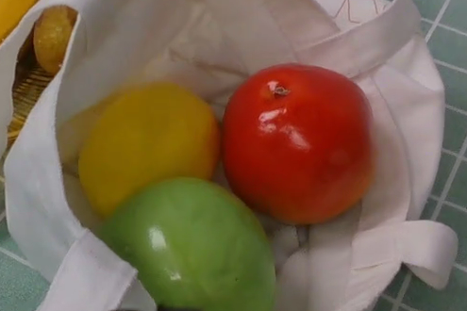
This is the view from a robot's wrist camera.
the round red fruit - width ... 7 centimeters
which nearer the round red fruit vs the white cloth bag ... the round red fruit
